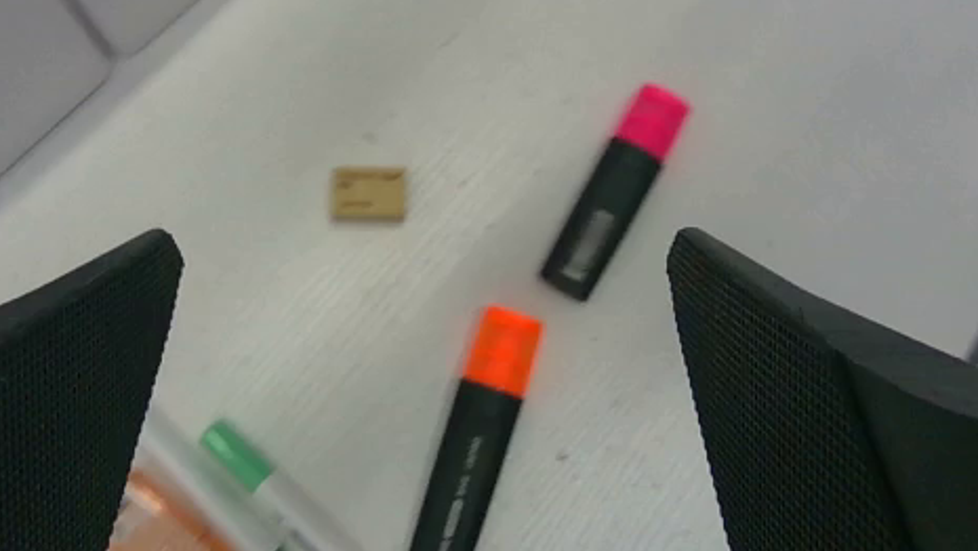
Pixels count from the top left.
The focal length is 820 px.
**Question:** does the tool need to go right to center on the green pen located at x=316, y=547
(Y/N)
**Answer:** N

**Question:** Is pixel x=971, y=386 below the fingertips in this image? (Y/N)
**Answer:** Y.

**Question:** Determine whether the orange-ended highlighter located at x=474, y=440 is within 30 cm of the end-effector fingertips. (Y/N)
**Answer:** Y

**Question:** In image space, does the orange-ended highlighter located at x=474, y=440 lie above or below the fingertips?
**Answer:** In the photo, the orange-ended highlighter located at x=474, y=440 is below the fingertips.

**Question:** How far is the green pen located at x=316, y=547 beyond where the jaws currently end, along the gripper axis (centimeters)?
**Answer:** About 1.6 cm along the axis.

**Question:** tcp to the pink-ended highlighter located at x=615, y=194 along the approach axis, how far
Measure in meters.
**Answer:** Around 0.146 m forward.

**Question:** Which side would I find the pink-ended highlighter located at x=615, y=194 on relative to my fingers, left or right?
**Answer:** For the pink-ended highlighter located at x=615, y=194, it's right.

